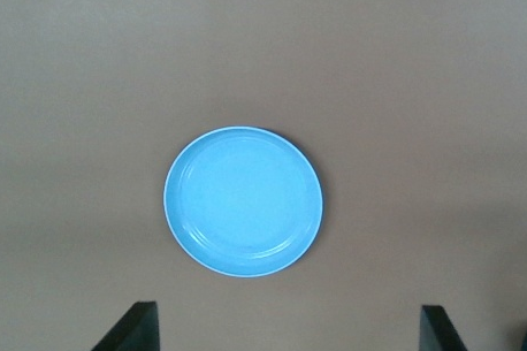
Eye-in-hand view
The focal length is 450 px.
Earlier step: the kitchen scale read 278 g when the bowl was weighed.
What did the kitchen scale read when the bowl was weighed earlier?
278 g
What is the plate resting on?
The plate is resting on a plain greyish-brown surface.
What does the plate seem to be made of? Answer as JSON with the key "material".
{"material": "plastic"}
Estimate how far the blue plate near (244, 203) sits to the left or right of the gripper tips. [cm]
8.6 cm left.
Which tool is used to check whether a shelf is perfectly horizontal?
A spirit level
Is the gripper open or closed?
The gripper is open, with its two dark fingers held apart.
